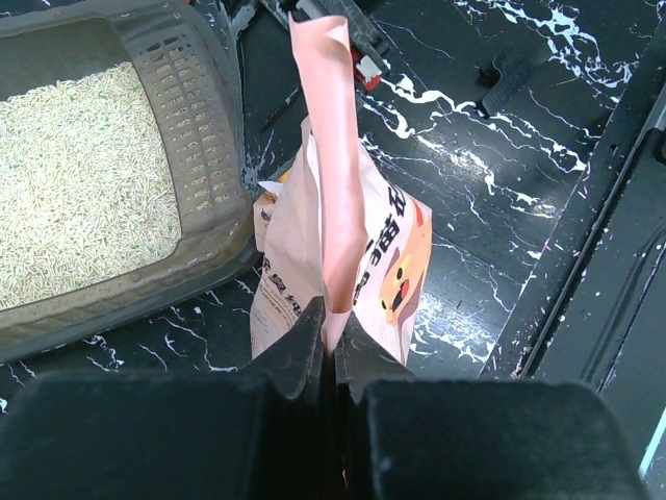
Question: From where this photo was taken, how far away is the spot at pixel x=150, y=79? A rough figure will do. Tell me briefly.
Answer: Close to 33 centimeters.

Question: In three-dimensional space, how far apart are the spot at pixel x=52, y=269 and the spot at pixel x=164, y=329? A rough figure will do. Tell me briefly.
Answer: ~11 centimeters

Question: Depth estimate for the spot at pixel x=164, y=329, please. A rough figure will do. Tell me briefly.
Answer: Roughly 38 centimeters.

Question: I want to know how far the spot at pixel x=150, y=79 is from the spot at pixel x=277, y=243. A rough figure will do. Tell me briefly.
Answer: roughly 25 centimeters

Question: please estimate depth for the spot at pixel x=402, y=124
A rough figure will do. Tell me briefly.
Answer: Approximately 41 centimeters.

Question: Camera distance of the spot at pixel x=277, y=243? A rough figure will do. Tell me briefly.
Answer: The spot at pixel x=277, y=243 sits about 17 centimeters away.

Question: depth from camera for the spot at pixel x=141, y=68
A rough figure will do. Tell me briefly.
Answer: About 33 centimeters from the camera.

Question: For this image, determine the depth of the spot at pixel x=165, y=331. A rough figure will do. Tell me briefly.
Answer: I'd estimate 38 centimeters.

